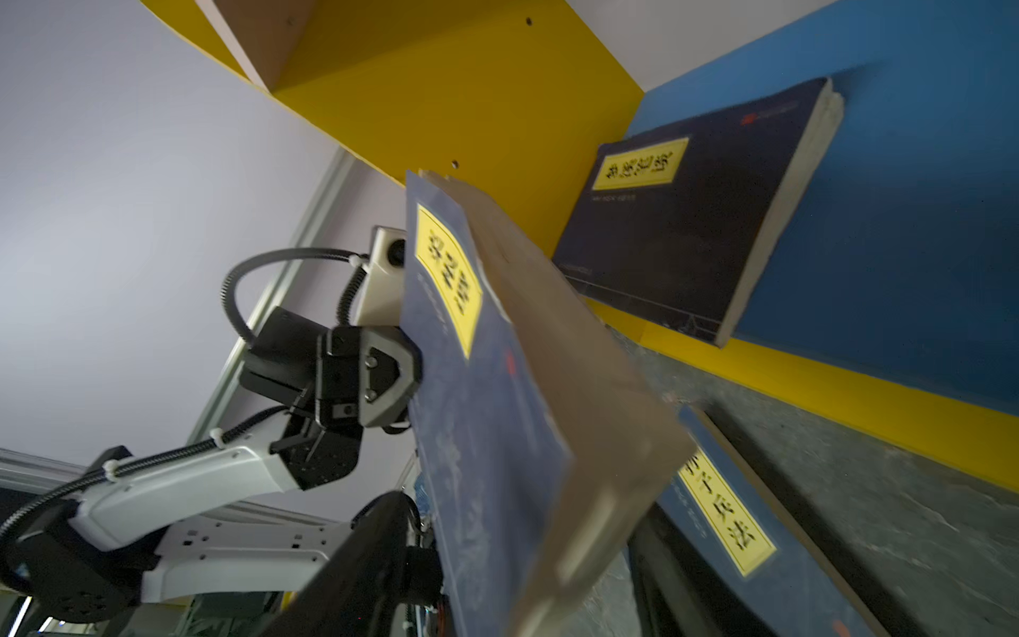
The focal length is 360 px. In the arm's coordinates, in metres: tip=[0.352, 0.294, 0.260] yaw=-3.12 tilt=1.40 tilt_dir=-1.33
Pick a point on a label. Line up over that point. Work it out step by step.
Label: at (440, 253)
Where the gripper would land: (841, 612)
Offset right in the image ≈ -0.016 m
Offset up in the image ≈ 0.103 m
Image right, in the arm's axes = (cos(yaw), sin(yaw)) = (cos(-3.12), sin(-3.12)) = (-1.000, -0.022)
Image up, in the arm's axes = (-sin(yaw), cos(yaw)) = (0.022, -1.000)
Move = offset right · image right + offset up · image up = -0.016 · (-1.000, -0.022) + 0.103 · (0.022, -1.000) = (0.018, -0.103) m
Goal = tip + move = (0.352, 0.294) + (0.018, -0.103) = (0.370, 0.191) m
Length of the move = √(0.018² + (-0.103)²) = 0.105 m
Lined up already (within 0.02 m)? 0.105 ≥ 0.02, so no
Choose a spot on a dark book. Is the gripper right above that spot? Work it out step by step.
Dark book: at (691, 193)
Where the gripper would land: (841, 612)
Offset right in the image ≈ 0.070 m (measured in the arm's xy plane; from this camera angle, the point appears left of the landing spot)
Offset up in the image ≈ 0.174 m
Image right, in the arm's axes = (cos(yaw), sin(yaw)) = (cos(-3.12), sin(-3.12)) = (-1.000, -0.022)
Image up, in the arm's axes = (-sin(yaw), cos(yaw)) = (0.022, -1.000)
Move = offset right · image right + offset up · image up = 0.070 · (-1.000, -0.022) + 0.174 · (0.022, -1.000) = (-0.066, -0.176) m
Goal = tip + move = (0.352, 0.294) + (-0.066, -0.176) = (0.286, 0.118) m
Length of the move = √((-0.066)² + (-0.176)²) = 0.188 m
Lined up (within 0.02 m)? 0.188 ≥ 0.02, so no
